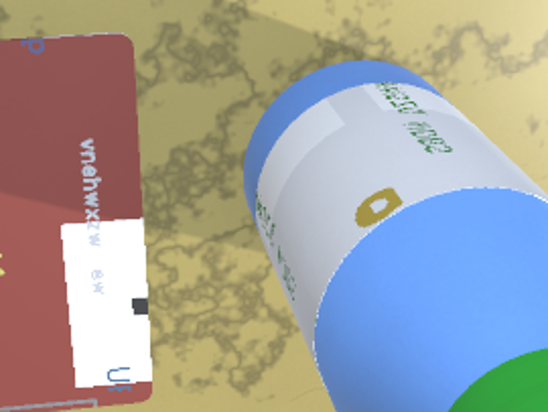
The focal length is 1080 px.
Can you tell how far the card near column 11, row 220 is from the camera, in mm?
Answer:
220 mm
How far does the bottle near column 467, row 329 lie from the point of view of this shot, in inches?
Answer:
5.7 in
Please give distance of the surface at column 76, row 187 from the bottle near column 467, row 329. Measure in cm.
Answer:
10.3 cm
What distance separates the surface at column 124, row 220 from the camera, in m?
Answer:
0.225 m
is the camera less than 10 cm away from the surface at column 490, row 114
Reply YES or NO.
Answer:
NO
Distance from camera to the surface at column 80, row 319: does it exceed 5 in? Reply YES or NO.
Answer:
YES
